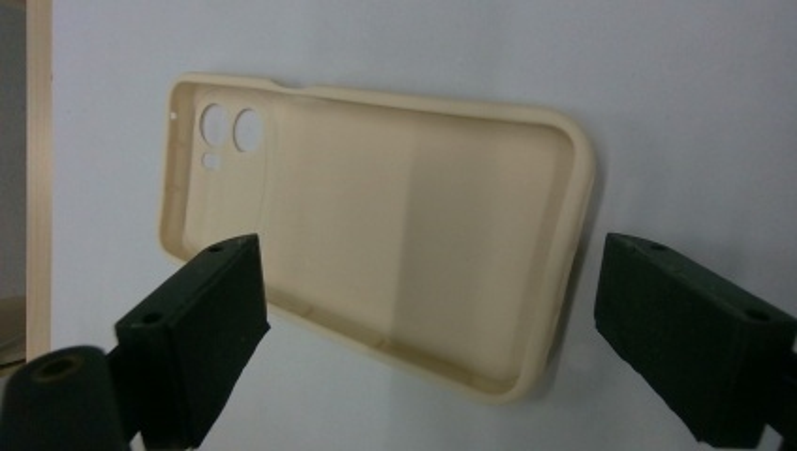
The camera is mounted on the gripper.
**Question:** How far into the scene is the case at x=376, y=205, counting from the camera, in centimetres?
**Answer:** 13.8 cm

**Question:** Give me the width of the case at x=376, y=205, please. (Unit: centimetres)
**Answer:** 8.5 cm

